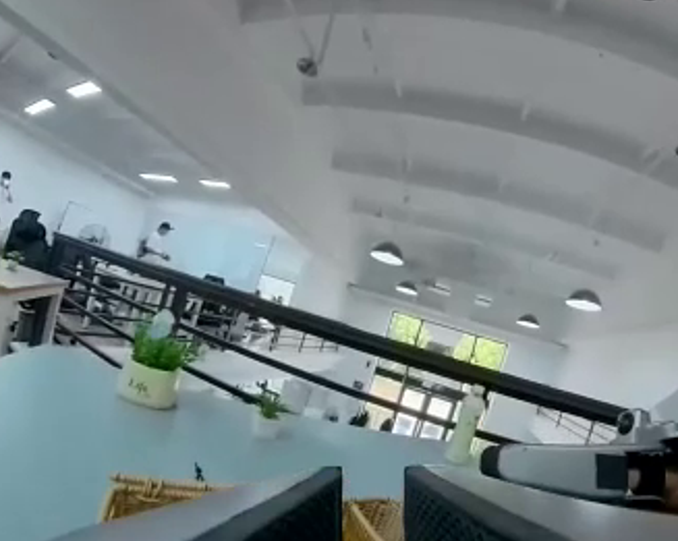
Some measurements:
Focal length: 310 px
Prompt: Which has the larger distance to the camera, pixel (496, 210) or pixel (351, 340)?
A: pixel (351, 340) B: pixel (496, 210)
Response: B

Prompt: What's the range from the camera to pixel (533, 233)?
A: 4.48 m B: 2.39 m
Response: A

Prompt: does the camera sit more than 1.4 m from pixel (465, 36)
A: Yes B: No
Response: A

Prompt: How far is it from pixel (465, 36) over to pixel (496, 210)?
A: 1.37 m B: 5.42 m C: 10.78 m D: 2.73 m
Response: D

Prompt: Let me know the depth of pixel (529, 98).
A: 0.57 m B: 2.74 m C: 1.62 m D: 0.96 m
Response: B

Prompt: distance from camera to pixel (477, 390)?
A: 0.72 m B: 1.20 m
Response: A

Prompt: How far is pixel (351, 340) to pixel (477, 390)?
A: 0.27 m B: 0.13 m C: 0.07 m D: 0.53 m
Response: D

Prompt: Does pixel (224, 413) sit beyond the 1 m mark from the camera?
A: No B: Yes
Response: A

